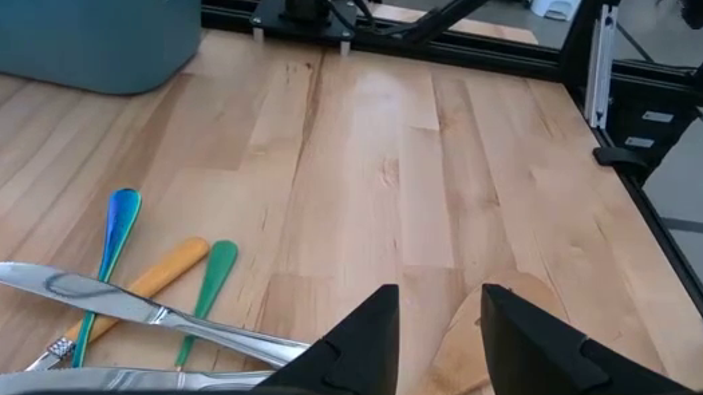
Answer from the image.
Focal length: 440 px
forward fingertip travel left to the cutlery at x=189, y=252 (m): 0.17
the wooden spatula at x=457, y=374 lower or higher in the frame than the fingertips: lower
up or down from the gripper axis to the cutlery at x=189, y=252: down
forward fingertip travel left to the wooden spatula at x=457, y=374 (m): 0.13
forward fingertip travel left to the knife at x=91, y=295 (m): 0.12
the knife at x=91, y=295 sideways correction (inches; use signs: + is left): 7
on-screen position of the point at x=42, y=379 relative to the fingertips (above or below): below
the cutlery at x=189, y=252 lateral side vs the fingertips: left
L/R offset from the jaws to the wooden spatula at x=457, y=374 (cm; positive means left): -2
